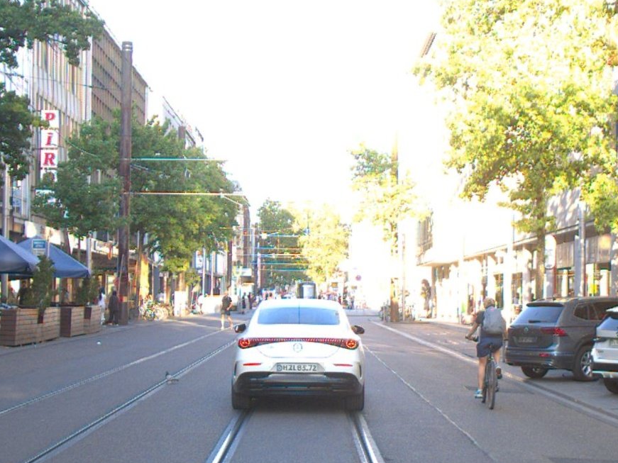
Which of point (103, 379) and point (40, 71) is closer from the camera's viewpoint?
point (103, 379)

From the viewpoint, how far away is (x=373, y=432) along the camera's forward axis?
42.6 ft

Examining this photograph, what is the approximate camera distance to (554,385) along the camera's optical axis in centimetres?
2216

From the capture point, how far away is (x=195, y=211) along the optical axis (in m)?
73.6

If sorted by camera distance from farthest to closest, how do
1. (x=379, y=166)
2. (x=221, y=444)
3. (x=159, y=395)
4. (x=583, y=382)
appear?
(x=379, y=166) > (x=583, y=382) > (x=159, y=395) > (x=221, y=444)

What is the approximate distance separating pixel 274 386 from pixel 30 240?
99.2 ft

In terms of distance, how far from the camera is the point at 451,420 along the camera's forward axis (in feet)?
48.0

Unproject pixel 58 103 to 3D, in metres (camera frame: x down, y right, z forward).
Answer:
(-6.43, -13.21, 61.13)

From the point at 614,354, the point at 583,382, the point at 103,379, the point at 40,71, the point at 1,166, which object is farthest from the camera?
the point at 40,71

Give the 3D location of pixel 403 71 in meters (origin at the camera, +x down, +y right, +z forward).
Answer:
(-4.22, 2.61, 31.90)

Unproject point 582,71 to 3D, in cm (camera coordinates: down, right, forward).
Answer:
(-403, 726, 3046)

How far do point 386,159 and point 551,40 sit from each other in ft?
146

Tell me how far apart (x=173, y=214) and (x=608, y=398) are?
43.9m

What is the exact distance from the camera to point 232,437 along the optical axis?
505 inches

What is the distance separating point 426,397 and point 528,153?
42.0 ft

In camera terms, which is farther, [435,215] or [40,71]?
[435,215]

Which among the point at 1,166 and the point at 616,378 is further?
the point at 1,166

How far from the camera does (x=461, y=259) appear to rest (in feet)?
226

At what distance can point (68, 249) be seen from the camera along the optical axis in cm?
5081

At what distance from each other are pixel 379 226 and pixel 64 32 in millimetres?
42764

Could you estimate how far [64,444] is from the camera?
39.1 feet

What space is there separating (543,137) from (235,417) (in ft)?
53.1

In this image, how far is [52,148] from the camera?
55.3m
